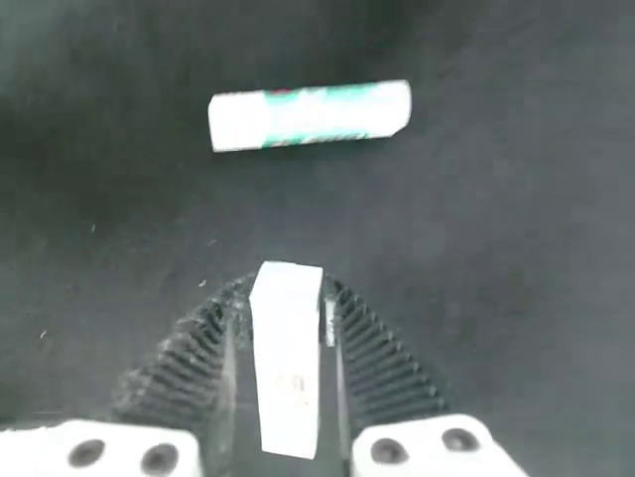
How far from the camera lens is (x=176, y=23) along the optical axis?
200mm

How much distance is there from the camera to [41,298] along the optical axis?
0.696ft

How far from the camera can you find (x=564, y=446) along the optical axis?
0.943 ft

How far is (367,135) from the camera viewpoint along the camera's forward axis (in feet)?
0.71

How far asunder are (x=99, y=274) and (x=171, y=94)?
9.1 centimetres

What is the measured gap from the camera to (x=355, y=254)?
238mm

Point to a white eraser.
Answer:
[289, 348]

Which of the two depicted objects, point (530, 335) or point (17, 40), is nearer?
point (17, 40)

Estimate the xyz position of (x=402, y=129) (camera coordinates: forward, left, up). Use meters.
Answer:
(0.229, -0.046, 0.052)

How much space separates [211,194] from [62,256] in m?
0.07

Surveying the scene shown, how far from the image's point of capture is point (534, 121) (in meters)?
0.24

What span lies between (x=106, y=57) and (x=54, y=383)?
15.6 cm

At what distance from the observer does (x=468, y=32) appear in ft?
0.73

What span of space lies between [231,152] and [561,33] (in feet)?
0.59

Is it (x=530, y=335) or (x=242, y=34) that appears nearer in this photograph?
(x=242, y=34)

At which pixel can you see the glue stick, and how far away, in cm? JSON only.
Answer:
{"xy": [310, 116], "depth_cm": 20.1}

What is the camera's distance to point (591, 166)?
252 millimetres

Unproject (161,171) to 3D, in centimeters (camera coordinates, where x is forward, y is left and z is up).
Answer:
(21.1, 7.1, 2.8)
